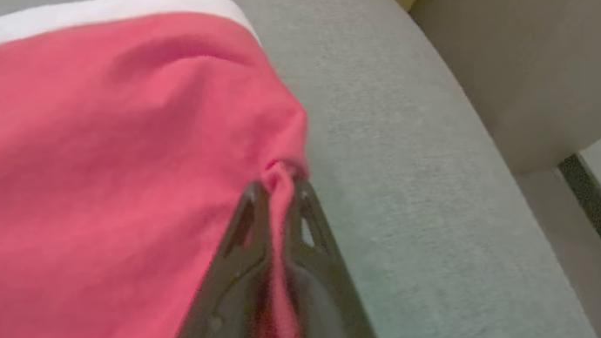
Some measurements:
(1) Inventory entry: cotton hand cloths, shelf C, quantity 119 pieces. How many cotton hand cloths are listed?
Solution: The entry lists 119 pieces.
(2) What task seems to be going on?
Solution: Gripping or folding cloth
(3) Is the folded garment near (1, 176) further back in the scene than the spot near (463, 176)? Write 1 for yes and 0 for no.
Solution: 0
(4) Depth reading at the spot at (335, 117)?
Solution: It's roughly 214 mm from the lens.
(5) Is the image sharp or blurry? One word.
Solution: Blurry
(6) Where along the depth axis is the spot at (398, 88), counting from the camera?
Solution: Estimated at 240 mm.
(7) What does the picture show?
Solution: A dark gripper pinches the edge of a reddish-pink cloth with a white part, lying on a grey surface.
